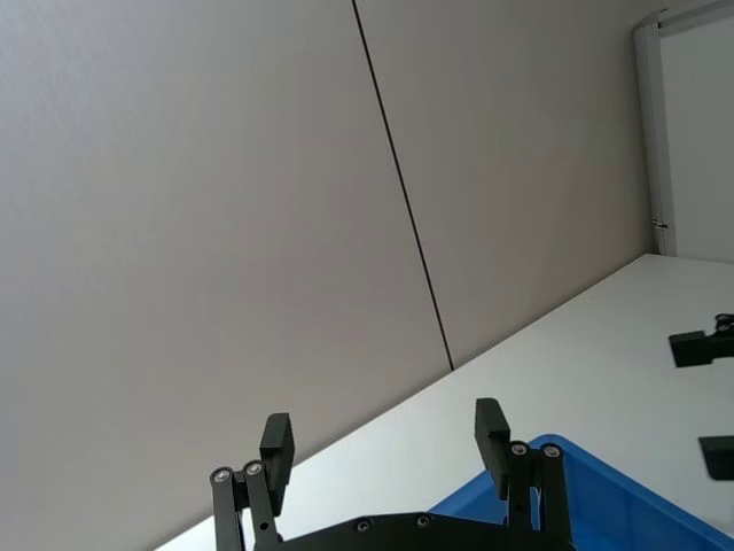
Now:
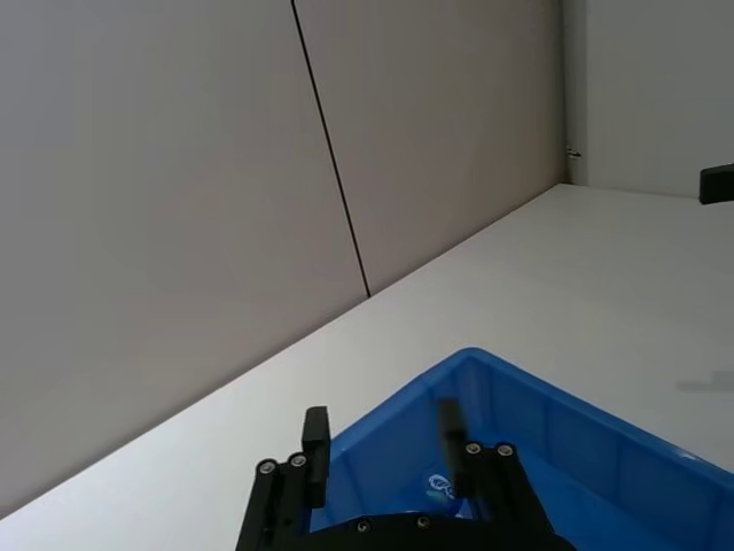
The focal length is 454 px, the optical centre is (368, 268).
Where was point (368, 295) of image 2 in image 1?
[451, 368]
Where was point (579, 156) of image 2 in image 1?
[666, 227]
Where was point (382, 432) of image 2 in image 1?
[465, 511]
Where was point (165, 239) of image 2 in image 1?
[276, 320]
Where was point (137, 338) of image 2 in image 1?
[249, 405]
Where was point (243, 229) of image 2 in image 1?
[340, 309]
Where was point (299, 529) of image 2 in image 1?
on the gripper
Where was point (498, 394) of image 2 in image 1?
[578, 481]
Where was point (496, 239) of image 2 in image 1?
[578, 313]
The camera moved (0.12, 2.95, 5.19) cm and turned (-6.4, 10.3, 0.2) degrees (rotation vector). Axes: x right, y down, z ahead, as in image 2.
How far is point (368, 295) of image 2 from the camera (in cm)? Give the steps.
Same point in image 1: (451, 368)
Lens distortion: small
Without the rotation = (451, 368) rotated by (6.4, -10.3, -0.2) degrees = (368, 314)
Parallax in y = 314 - 295 = 19 px
Pixels from centre = 314 - 268 = 46 px
Depth = (focal length * move down - pixels from centre * move ahead) / parallax = (454 * 2.95 - 46 * 5.19) / 19 = (1339.3 - 238.74) / 19 = 1100.56 / 19 = 57.9 cm
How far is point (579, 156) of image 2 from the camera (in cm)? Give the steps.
Same point in image 1: (666, 227)
Lens distortion: small
Without the rotation = (666, 227) rotated by (6.4, -10.3, -0.2) degrees = (564, 180)
Parallax in y = 180 - 156 = 24 px
Pixels from centre = 180 - 268 = -88 px
Depth = (focal length * move down - pixels from centre * move ahead) / parallax = (454 * 2.95 - (-88) * 5.19) / 24 = (1339.3 - (-456.72)) / 24 = 1796.02 / 24 = 74.8 cm
